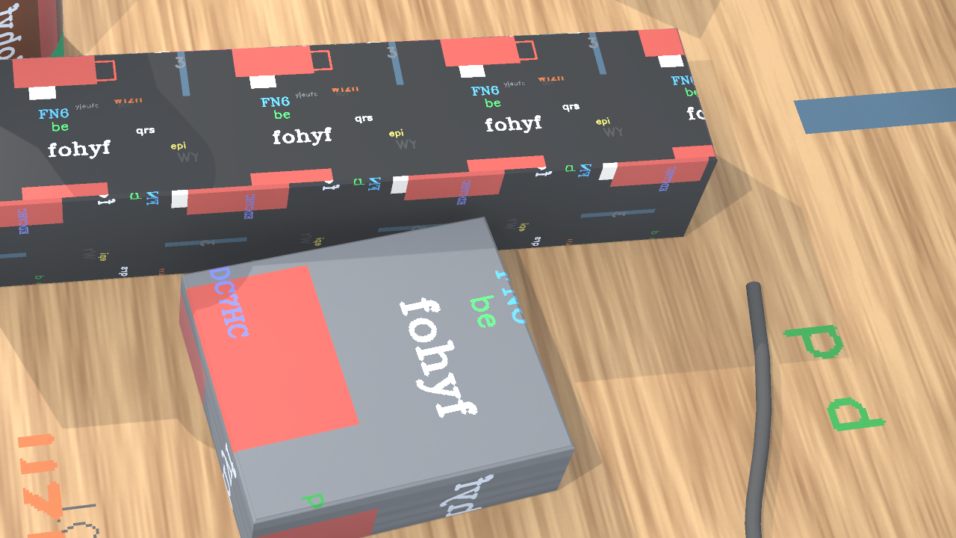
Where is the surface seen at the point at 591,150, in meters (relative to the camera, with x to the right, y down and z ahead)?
(0.029, -0.031, 0.488)

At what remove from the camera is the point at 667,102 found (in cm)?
50.0

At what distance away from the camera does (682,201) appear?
50.8cm

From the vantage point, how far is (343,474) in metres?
0.442

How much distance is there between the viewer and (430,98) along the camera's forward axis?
1.603 ft

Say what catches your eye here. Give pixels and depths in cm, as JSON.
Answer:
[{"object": "box", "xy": [372, 384], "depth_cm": 45.6}]

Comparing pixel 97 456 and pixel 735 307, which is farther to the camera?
pixel 735 307

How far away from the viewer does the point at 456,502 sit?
461mm

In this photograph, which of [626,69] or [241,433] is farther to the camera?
[626,69]

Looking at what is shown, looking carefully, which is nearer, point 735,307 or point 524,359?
point 524,359

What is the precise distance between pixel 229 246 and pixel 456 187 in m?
0.061

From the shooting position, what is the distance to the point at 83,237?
469 mm

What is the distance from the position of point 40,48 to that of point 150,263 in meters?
0.066

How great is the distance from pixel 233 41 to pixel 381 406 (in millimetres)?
137

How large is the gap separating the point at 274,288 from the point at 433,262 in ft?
0.135

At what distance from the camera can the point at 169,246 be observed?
0.480m

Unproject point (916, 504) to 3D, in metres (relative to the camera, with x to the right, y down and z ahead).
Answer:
(0.114, 0.061, 0.491)

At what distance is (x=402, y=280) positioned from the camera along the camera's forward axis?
473 millimetres
